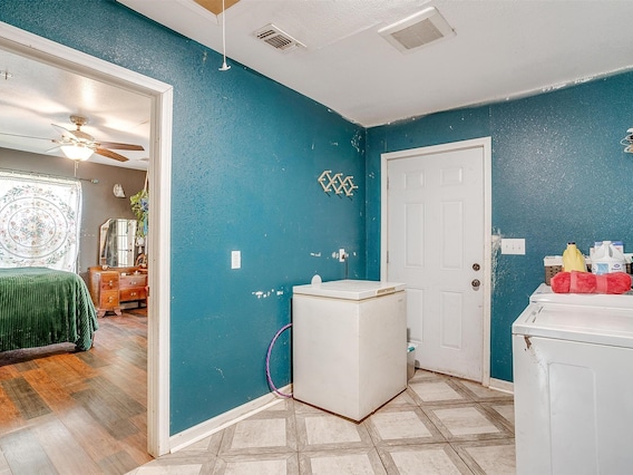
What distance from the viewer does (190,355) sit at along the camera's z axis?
2017 millimetres

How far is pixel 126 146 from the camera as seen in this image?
12.6 ft

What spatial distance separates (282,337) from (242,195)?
42.9 inches

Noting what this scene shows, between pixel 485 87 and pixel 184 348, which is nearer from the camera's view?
pixel 184 348

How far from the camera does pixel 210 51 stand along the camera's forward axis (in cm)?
212

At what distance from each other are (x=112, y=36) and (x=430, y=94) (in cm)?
215

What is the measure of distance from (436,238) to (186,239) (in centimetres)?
209

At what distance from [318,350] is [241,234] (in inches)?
37.4

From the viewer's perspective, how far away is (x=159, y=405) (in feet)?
6.14

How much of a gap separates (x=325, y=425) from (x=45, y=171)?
546cm

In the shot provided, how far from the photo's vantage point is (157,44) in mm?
1879

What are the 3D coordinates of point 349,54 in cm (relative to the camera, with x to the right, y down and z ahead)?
(21, -114, 215)

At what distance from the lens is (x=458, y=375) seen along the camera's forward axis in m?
2.91

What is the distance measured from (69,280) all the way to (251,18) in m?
3.44

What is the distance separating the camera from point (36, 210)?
5047 mm

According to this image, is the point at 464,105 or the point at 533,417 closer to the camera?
the point at 533,417

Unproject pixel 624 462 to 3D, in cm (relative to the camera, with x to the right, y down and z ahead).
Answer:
(98, 71, 108)

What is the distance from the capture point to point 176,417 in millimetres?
1947

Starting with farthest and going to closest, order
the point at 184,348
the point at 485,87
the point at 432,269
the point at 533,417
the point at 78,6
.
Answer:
the point at 432,269, the point at 485,87, the point at 184,348, the point at 78,6, the point at 533,417

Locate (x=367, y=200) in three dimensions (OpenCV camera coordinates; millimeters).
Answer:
(517, -378, 3505)

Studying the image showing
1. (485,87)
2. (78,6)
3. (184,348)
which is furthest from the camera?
(485,87)

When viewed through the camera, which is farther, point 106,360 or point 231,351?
point 106,360

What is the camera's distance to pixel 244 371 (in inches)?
91.3
